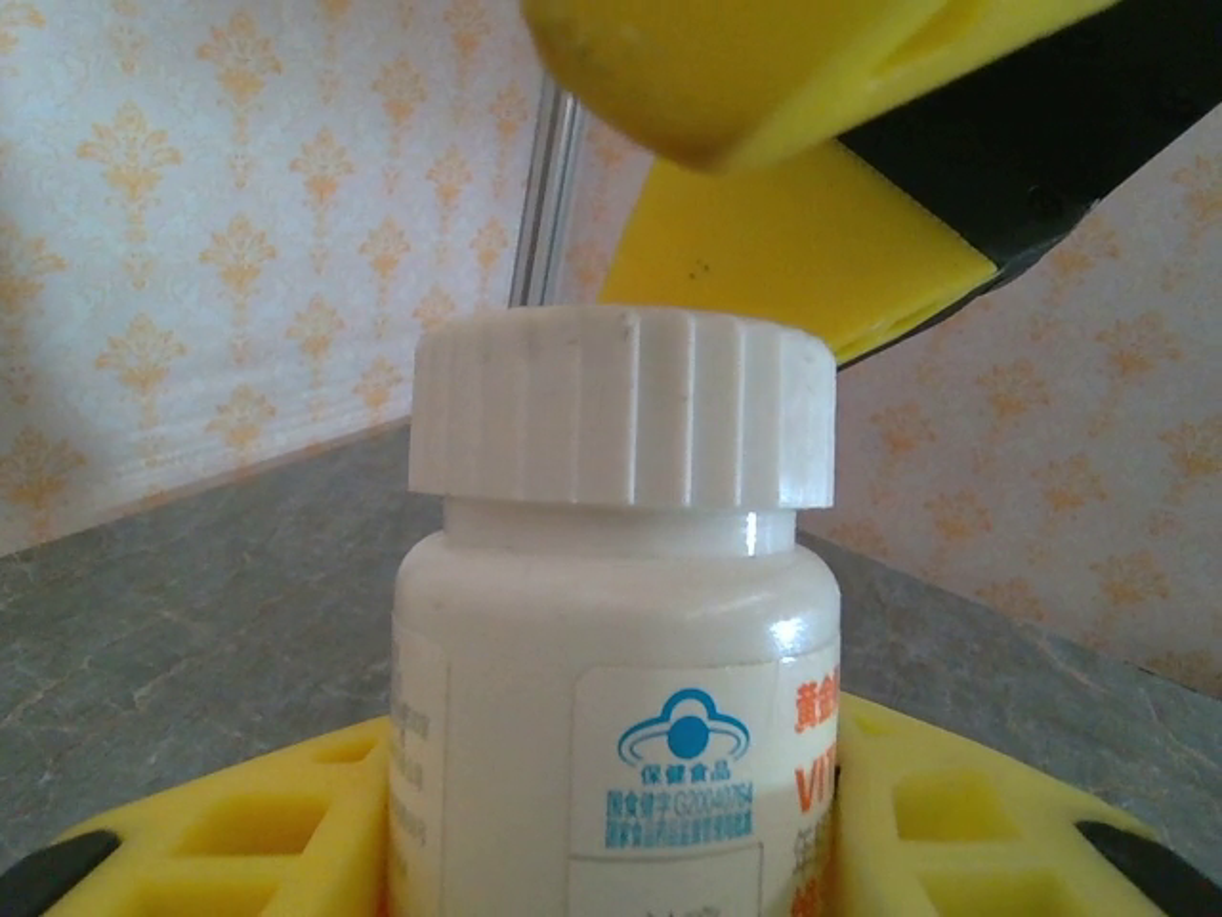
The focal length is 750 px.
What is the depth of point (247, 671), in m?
0.388
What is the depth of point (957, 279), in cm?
11.1
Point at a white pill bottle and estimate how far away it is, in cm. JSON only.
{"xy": [621, 709], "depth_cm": 5.6}
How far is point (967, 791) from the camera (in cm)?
7.2
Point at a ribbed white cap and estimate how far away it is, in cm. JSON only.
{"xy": [629, 409], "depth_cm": 5.6}
